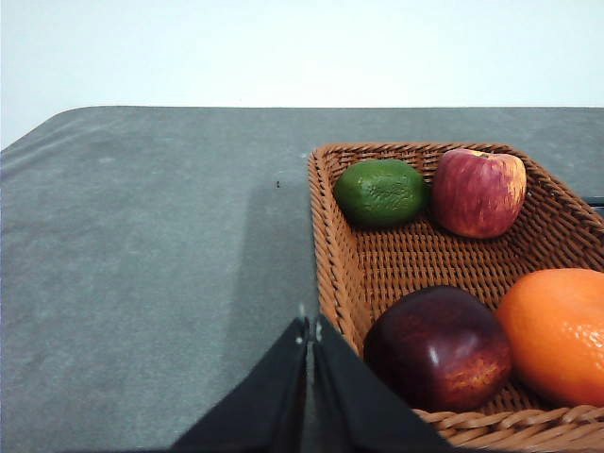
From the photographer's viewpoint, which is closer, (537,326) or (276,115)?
(537,326)

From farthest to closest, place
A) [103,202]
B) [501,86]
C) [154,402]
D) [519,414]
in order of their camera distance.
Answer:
[501,86] → [103,202] → [154,402] → [519,414]

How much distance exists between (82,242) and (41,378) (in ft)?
0.487

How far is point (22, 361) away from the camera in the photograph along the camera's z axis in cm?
26.2

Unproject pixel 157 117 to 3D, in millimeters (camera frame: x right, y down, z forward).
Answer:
(-245, -169, 672)

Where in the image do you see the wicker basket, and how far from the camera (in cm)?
(332, 247), 25.7 cm

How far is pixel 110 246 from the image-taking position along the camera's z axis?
1.207 feet

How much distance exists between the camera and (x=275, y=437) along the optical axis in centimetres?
7.2

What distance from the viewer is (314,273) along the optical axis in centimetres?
33.6

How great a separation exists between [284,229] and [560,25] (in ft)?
1.941

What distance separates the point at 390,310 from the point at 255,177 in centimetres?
30.6

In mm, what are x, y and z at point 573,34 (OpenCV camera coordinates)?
(411, -304, 682)

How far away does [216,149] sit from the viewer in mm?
561

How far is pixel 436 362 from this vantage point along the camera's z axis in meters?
0.189

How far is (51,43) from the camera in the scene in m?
0.657

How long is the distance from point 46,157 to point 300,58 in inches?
15.31

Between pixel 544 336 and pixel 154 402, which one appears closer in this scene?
pixel 544 336

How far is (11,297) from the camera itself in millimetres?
310
